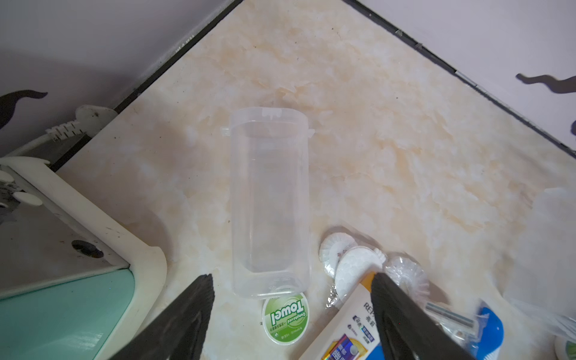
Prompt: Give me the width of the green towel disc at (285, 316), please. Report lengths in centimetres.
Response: Something like 4.4 centimetres.

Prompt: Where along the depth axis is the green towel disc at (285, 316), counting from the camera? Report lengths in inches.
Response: I'd say 7.6 inches.

